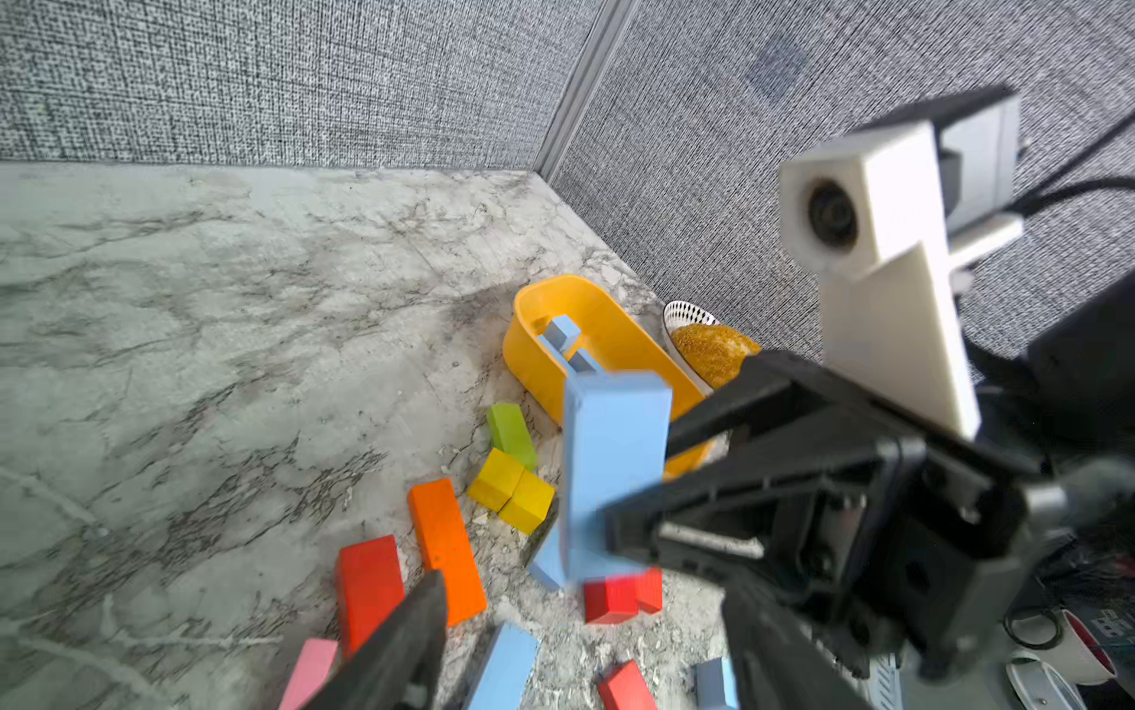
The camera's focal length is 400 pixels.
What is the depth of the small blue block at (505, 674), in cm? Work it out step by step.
Physical size ~ 2.8 cm
Edge pixels: (483, 665), (526, 683)
Size in pixels = sqrt((526 - 483)**2 + (683 - 665)**2) = 47 px
Depth = focal length * physical size / size in pixels = 400 * 2.8 / 47 = 23.8 cm
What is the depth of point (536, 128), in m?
0.744
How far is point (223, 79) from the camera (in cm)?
35.9
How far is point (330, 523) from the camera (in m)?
0.248
